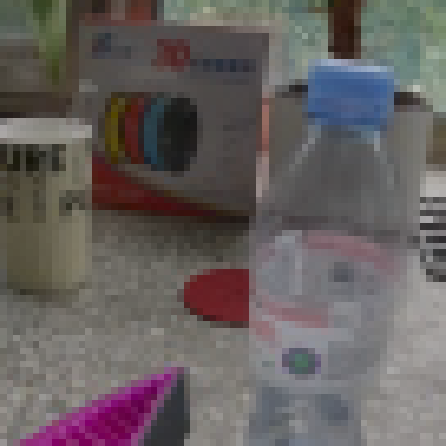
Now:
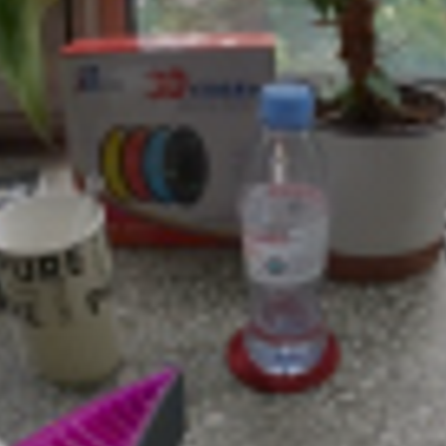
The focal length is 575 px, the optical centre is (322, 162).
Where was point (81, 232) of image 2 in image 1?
[68, 136]
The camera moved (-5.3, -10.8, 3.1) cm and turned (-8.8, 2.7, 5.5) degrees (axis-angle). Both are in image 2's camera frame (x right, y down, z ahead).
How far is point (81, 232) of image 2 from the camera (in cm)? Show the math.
In image 1: (68, 136)
Lens distortion: too large to triangulate
Depth by eye ≈ 36.2 cm
